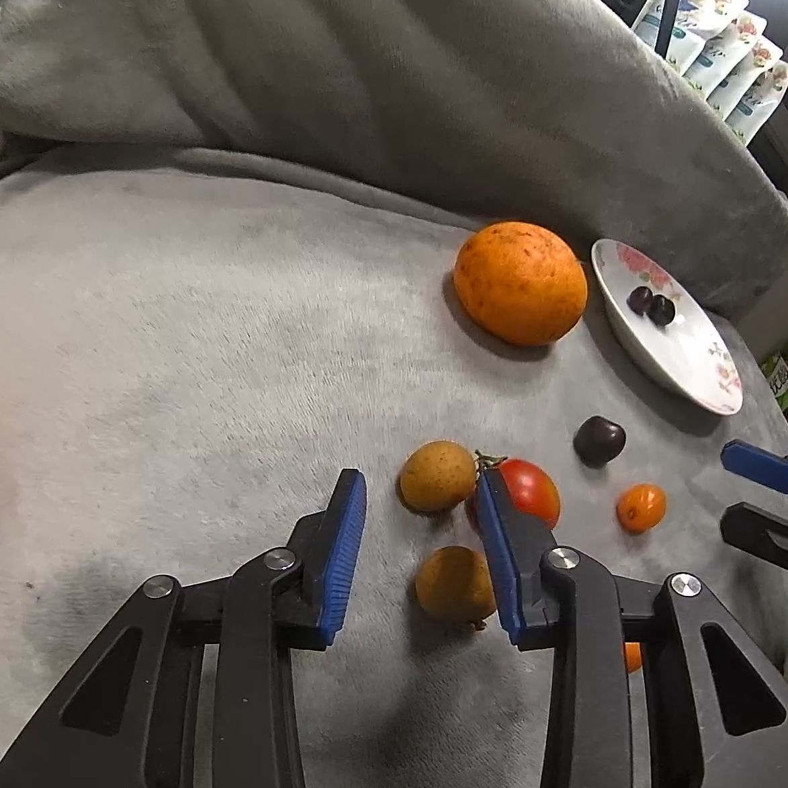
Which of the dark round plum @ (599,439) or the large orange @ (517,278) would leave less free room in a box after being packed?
the large orange
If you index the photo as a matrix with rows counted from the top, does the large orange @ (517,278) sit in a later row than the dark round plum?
no
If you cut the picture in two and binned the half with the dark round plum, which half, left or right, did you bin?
right
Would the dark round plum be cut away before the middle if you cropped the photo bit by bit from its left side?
no
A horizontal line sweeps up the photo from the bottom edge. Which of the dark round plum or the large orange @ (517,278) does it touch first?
the dark round plum
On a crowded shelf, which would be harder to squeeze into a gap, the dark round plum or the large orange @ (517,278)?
the large orange
